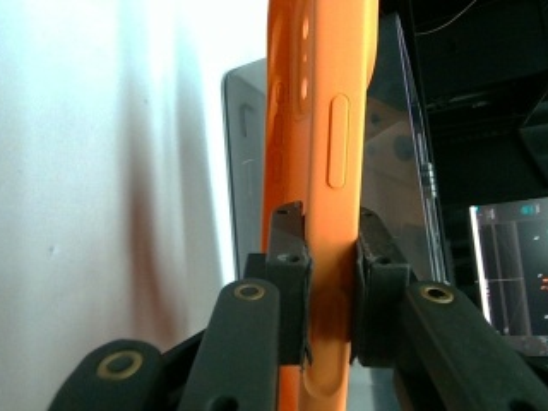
Find the depth of the spot at (519, 221). I need it in cm.
~138 cm
The spot at (500, 322) is less than 270 cm from camera, true?
Yes
The spot at (483, 59) and the spot at (52, 23): which is further from the camera?
The spot at (483, 59)
Depth of the spot at (62, 53) from the viewer in cm?
~12 cm
The spot at (247, 225) and the spot at (52, 23): distance in cm?
~12 cm
What's the depth to the spot at (177, 112) in cm?
~17 cm
